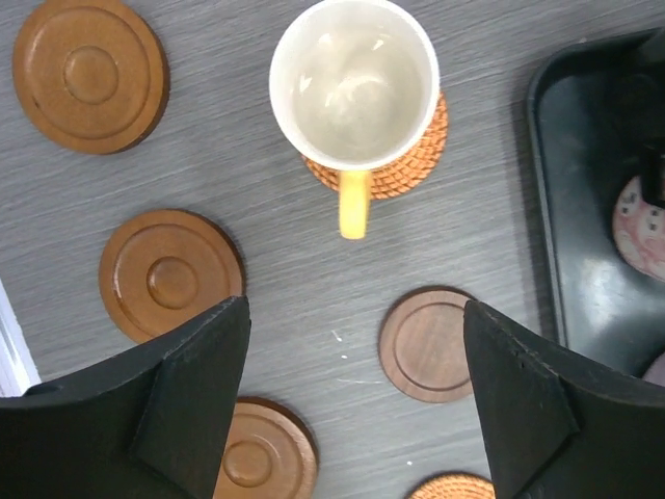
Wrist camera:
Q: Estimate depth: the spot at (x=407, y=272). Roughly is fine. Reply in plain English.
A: Around 33 cm.
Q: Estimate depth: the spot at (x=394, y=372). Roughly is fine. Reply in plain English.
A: Around 34 cm.
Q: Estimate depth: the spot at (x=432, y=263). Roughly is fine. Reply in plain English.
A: Around 33 cm.
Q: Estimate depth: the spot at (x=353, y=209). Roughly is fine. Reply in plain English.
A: Around 23 cm.
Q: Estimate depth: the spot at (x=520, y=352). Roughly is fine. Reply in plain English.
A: Around 9 cm.
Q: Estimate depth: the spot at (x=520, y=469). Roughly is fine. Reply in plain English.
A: Around 9 cm.
